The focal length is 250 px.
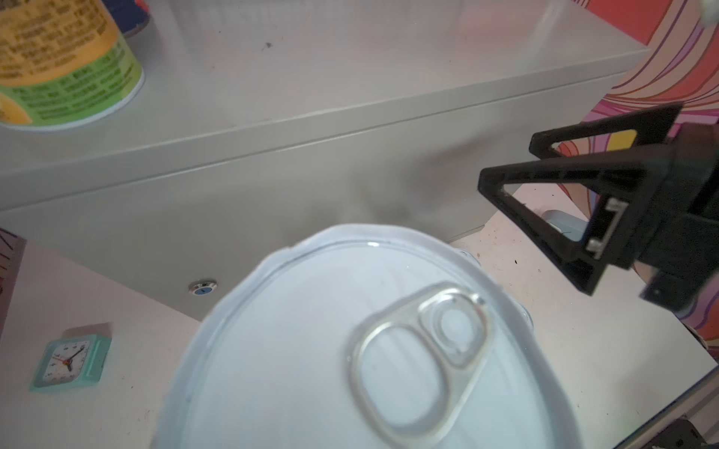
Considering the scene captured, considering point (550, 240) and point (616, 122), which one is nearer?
point (550, 240)

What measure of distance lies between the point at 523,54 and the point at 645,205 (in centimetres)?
18.2

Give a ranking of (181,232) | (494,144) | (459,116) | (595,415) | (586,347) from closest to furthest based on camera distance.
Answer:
(181,232)
(459,116)
(494,144)
(595,415)
(586,347)

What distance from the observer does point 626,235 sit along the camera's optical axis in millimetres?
107

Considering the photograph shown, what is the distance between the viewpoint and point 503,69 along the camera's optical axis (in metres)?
0.21

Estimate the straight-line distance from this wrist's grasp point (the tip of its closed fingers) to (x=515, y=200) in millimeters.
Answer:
127

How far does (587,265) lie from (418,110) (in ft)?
0.45

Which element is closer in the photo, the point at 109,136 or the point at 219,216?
the point at 109,136

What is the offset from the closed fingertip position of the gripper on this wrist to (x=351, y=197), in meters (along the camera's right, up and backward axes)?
(-0.009, 0.072, -0.154)

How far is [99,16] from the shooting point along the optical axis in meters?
0.13

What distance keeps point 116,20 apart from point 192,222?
0.437 ft

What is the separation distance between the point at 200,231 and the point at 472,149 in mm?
268

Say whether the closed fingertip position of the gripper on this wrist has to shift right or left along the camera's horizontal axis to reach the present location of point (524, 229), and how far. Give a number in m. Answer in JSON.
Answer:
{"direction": "right", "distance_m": 0.097}

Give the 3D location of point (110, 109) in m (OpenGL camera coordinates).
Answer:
(-0.140, 0.057, -0.139)

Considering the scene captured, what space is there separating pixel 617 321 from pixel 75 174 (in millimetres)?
750

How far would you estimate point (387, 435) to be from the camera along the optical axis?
0.13 m

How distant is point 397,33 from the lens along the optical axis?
22.0 cm

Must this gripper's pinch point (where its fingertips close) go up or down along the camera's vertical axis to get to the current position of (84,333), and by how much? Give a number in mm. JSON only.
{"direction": "down", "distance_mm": 113}

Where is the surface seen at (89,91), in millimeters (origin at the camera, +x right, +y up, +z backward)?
(-140, 62, -129)

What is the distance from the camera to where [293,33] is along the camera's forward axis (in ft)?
0.67

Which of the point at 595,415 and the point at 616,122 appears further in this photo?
the point at 595,415

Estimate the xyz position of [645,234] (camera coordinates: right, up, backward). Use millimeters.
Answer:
(117, -5, -103)

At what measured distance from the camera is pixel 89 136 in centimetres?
13.1

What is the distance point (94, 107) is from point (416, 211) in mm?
300

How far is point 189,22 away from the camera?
0.20 meters

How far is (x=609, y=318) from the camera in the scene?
47.8 centimetres

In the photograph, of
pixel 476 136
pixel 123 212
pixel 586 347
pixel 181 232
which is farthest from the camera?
pixel 586 347
